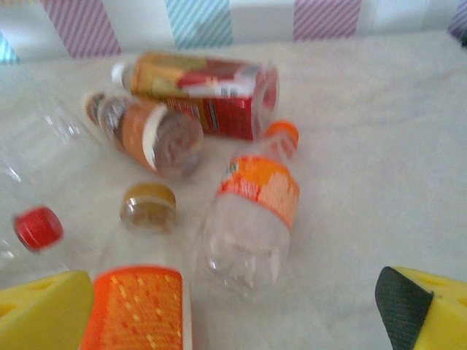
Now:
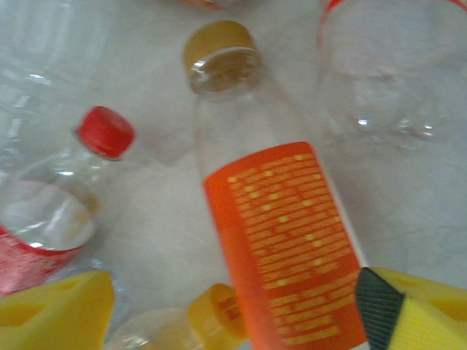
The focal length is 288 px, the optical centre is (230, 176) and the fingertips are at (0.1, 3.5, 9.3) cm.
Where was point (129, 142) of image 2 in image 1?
[53, 241]
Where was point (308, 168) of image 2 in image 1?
[171, 289]
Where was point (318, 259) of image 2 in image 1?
out of view
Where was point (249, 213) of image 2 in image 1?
[113, 306]
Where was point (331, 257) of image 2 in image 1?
out of view
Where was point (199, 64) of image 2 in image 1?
[133, 201]
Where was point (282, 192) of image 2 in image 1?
[144, 298]
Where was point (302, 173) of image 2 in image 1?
[165, 290]
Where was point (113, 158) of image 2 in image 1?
[32, 249]
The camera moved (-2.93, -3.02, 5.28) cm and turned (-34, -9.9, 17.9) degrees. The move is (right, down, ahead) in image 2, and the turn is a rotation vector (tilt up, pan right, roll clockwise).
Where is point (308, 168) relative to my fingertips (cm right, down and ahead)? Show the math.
In image 1: (171, 289)
Lens distortion: small
With the camera's turn undone = (171, 289) rotated by (34, 9.9, -17.9) degrees = (233, 118)
Shift in x = 233 - 308 = -75 px
Pixels from centre = 233 - 230 = 3 px
Depth = (focal length * move right - pixels from centre * move ahead) / shift = (288 * (-2.93) - 3 * 5.28) / (-75) = (-843.84 - 15.84) / (-75) = -859.68 / (-75) = 11.5 cm
Right of the camera = (x - centre x) * depth / focal length = (308 - 230) * 11.5 / 288 = 3.1 cm
Down from the camera = (y - centre y) * depth / focal length = (168 - 176) * 11.5 / 288 = -0.3 cm
From the fingertips = (right, down, depth) - fingertips = (3.1, -0.3, 11.5) - (0.1, 3.5, 9.3) = (3.0, -3.8, 2.2) cm
Would the fingertips close on that exact spot? no
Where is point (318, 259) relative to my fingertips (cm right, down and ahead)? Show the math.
In image 1: out of view, so can't triangulate
Depth ~ 10.3 cm
Right of the camera = (x - centre x) * depth / focal length = (318 - 230) * 10.3 / 288 = 3.1 cm
Down from the camera = (y - centre y) * depth / focal length = (259 - 176) * 10.3 / 288 = 3.0 cm
From the fingertips = (right, down, depth) - fingertips = (3.1, 3.0, 10.3) - (0.1, 3.5, 9.3) = (3.0, -0.5, 1.0) cm
Would the fingertips close on that exact spot? maybe
